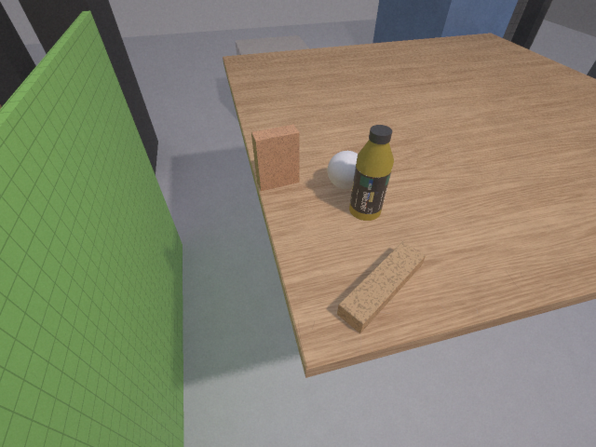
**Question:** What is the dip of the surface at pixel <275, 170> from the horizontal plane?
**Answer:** approximately 90 degrees

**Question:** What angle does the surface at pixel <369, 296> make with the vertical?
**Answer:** approximately 90 degrees

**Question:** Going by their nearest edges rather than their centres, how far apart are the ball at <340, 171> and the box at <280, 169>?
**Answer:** approximately 1.9 inches

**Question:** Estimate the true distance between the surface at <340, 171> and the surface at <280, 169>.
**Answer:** approximately 4.1 inches

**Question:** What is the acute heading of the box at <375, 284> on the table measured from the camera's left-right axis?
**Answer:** approximately 45 degrees

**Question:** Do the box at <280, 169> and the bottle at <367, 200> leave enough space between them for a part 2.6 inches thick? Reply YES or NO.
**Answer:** YES

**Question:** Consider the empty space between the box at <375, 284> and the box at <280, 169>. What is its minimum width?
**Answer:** approximately 8.7 inches

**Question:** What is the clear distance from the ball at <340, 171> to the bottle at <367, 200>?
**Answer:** approximately 0.5 inches

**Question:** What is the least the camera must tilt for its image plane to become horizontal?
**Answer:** approximately 44 degrees

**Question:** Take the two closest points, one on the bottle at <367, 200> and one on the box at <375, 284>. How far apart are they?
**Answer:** approximately 2.9 inches

